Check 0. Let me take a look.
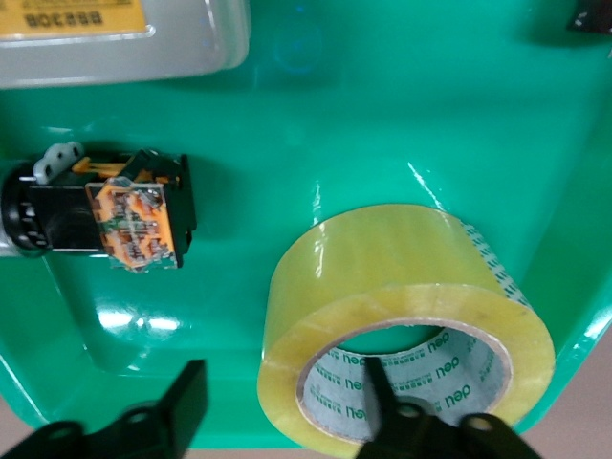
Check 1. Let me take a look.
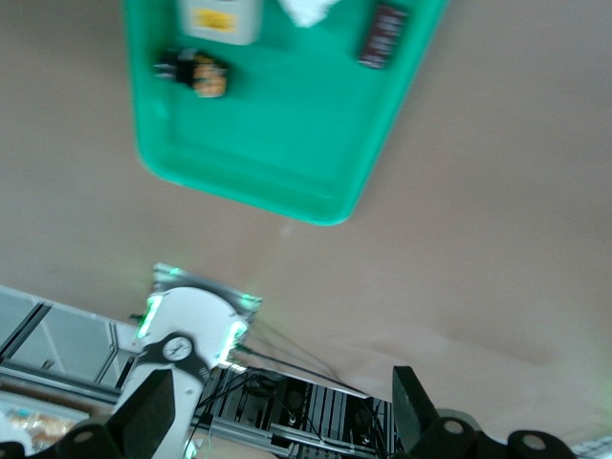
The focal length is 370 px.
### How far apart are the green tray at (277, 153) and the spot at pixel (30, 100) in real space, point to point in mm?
310 mm.

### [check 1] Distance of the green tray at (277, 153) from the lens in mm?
445 mm.

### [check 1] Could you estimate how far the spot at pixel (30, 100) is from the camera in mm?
448 mm.

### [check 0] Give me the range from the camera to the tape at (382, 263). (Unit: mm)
123 mm.

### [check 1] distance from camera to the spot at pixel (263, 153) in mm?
448 mm.

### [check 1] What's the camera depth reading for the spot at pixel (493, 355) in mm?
671 mm.

